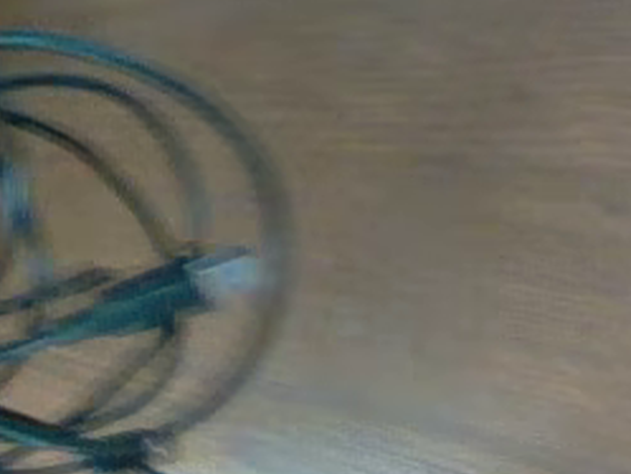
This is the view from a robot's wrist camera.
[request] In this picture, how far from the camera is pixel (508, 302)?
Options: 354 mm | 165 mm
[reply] 354 mm
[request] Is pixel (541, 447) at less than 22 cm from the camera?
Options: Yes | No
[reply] No
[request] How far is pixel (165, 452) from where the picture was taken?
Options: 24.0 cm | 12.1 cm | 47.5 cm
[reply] 47.5 cm
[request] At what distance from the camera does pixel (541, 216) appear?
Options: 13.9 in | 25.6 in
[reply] 13.9 in
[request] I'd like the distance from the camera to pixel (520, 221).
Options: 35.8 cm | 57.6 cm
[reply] 35.8 cm
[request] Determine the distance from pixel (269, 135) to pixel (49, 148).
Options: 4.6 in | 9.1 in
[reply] 9.1 in
